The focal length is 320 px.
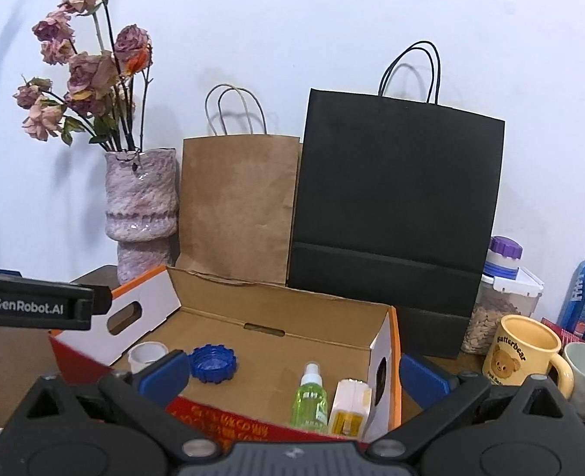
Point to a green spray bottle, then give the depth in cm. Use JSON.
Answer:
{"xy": [310, 398], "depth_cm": 27.2}

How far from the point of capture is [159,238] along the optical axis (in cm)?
52.4

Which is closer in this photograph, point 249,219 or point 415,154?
point 415,154

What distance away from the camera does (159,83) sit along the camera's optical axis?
0.54m

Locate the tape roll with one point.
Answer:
(146, 354)

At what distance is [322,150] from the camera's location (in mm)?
395

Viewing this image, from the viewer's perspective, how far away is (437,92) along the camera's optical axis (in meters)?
0.42

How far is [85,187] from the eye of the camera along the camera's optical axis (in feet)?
2.12

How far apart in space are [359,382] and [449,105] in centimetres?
42.3

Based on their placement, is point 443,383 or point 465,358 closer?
point 443,383

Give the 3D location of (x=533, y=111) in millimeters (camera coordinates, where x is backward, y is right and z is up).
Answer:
(-393, 393, 225)

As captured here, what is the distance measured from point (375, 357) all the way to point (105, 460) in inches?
14.17

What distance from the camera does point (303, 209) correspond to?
41.3 cm

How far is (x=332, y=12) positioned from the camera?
441 mm

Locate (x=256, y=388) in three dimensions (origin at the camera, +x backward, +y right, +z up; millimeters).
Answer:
(-321, -39, -162)

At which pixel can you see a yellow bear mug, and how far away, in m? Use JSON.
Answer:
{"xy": [520, 357], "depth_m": 0.294}

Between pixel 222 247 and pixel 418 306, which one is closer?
pixel 418 306

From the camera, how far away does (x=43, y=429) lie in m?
0.04

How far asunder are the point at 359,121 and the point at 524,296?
0.32 metres

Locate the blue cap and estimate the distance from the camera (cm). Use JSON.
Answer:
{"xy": [213, 362], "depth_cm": 32.7}

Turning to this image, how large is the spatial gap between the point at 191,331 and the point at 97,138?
1.178ft
